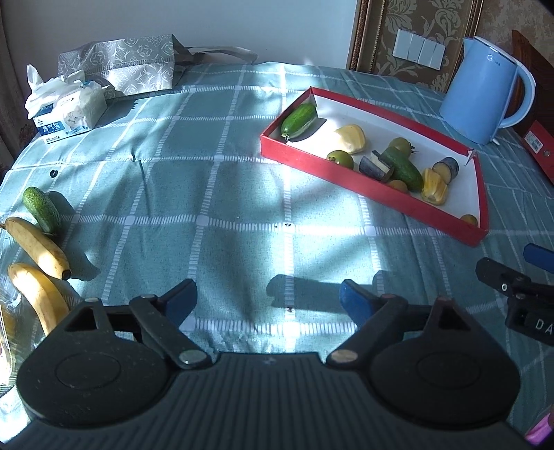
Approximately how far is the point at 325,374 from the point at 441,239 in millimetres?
289

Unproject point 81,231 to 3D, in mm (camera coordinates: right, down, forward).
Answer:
(-223, 14, 250)

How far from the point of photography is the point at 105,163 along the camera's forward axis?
0.32 meters

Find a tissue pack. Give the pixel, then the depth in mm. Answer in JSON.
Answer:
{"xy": [66, 107], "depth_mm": 321}

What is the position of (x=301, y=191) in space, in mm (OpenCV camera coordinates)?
(38, -32, 298)

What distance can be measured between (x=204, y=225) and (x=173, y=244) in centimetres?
3.6

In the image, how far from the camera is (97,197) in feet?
0.92

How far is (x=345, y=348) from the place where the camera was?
6.3 cm

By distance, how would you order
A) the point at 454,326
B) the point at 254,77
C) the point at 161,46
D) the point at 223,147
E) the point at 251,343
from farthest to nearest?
the point at 254,77, the point at 161,46, the point at 223,147, the point at 251,343, the point at 454,326

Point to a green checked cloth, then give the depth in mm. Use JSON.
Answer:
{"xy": [215, 194], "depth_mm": 286}

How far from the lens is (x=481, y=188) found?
280 mm

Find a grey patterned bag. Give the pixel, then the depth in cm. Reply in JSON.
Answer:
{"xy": [121, 62], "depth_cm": 38.9}

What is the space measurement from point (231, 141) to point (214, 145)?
0.03 meters

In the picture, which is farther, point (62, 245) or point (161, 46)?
point (161, 46)

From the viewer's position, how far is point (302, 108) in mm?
349

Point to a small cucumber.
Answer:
(41, 208)

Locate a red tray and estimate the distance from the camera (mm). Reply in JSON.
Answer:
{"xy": [312, 158], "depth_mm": 289}

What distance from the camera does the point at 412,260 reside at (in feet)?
0.81

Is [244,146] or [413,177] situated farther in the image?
[244,146]

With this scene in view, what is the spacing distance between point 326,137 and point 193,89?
11.11 inches

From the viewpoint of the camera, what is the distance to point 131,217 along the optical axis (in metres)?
0.26

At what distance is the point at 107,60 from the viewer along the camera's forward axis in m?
0.38
